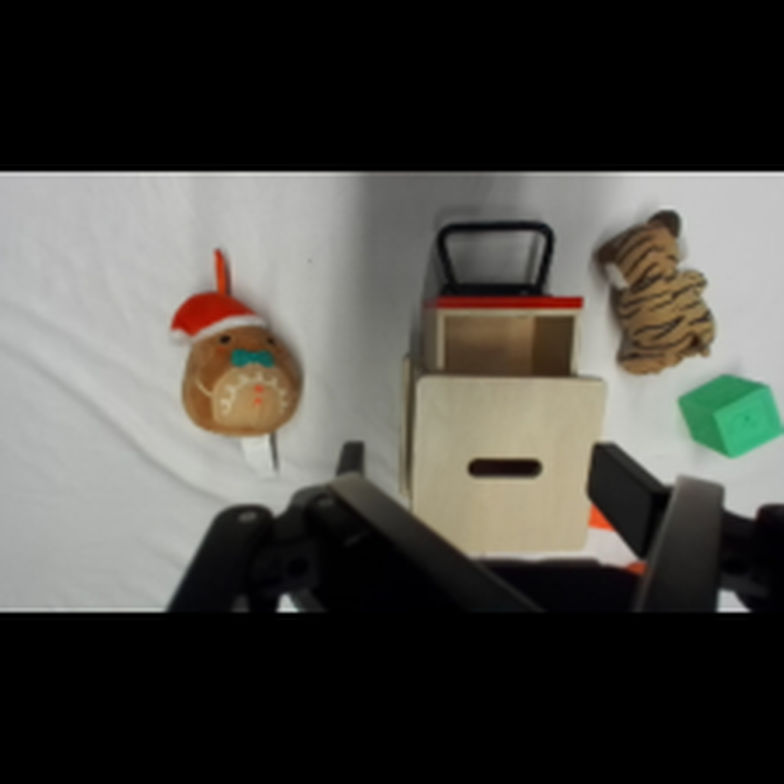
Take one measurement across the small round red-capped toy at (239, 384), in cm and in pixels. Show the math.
True span ≈ 13.4 cm
Edges: (185, 305), (272, 433)
Span in pixels = sqrt((272 - 185)^2 + (433 - 305)^2) = 155 px
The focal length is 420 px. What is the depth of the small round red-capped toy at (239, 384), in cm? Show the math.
Distance = focal length * true span / span in pixels = 420 * 13.4 / 155 = 36.3 cm
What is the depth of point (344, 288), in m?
0.421
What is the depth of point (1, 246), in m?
0.393
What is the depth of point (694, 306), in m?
0.377
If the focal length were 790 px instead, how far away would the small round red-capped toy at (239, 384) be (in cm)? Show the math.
Distance = focal length * true span / span in pixels = 790 * 13.4 / 155 = 68.3 cm
